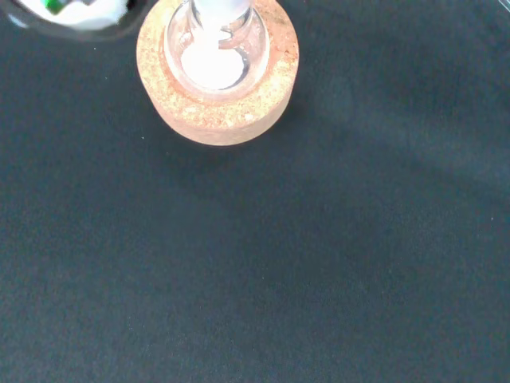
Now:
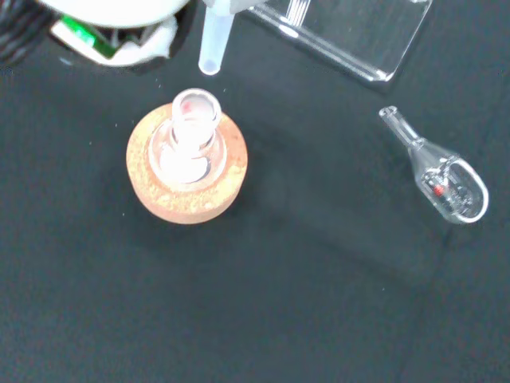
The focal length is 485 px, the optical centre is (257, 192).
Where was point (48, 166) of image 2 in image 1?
[44, 81]
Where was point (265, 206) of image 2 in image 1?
[326, 117]
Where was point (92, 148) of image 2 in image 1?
[97, 55]
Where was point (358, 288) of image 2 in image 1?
[456, 218]
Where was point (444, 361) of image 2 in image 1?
out of view
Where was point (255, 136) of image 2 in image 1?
[307, 24]
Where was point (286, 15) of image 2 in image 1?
out of view
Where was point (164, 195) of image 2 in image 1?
[190, 106]
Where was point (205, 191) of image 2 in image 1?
[245, 98]
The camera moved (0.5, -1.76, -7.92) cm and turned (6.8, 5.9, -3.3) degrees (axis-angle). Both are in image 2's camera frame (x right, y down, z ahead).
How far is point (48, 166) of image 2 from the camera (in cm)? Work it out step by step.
Match in image 1: (44, 81)
Lens distortion: small
Corrected for the turn = (44, 81) rotated by (-6.8, -5.9, 3.3) degrees = (-8, 122)
Disparity in x = -8 − 48 = -56 px
Pixels from centre = -8 − 257 = -265 px
Depth = (focal length × move right − pixels from centre × move ahead) ÷ disparity = (485 × 0.5 − (-265) × (-7.92)) ÷ (-56) = (242.5 − 2098.8) ÷ (-56) = -1856.3 ÷ (-56) = 33.1 cm
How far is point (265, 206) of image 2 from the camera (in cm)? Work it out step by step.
Match in image 1: (326, 117)
Lens distortion: small
Corrected for the turn = (326, 117) rotated by (-6.8, -5.9, 3.3) degrees = (278, 178)
Disparity in y = 178 − 206 = -28 px
Pixels from centre = 178 − 192 = -14 px
Depth = (focal length × move down − pixels from centre × move ahead) ÷ disparity = (485 × (-1.76) − (-14) × (-7.92)) ÷ (-28) = (-853.6 − 110.88) ÷ (-28) = -964.48 ÷ (-28) = 34.4 cm
